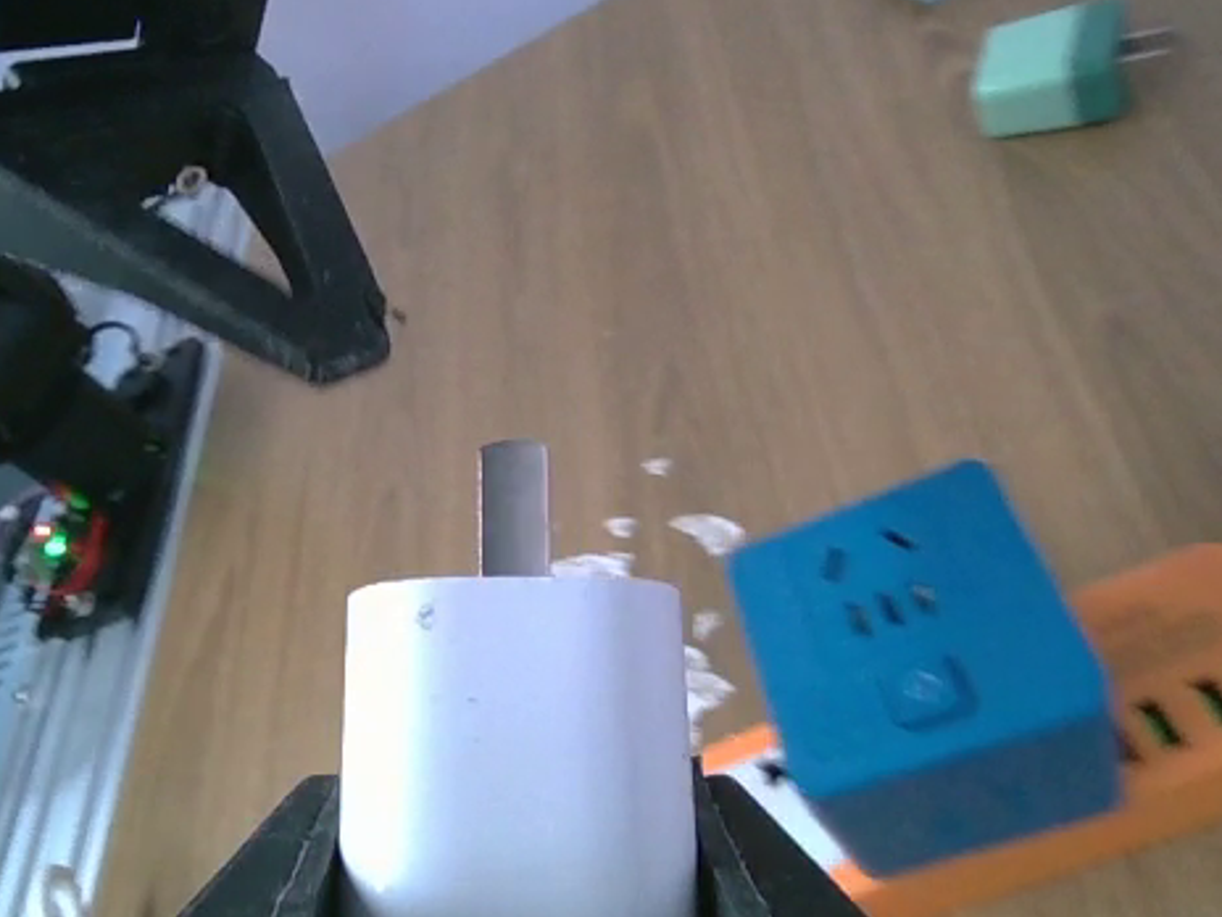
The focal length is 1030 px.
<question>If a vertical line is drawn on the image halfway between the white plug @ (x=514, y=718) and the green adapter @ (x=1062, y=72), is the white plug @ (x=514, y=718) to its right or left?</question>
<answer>left</answer>
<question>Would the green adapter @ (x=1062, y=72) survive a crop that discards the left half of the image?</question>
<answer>yes</answer>
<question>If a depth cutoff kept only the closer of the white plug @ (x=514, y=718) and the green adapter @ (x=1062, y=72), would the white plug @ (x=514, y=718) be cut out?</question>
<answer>no</answer>
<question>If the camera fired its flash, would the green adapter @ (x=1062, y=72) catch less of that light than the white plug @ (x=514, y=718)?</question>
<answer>yes</answer>
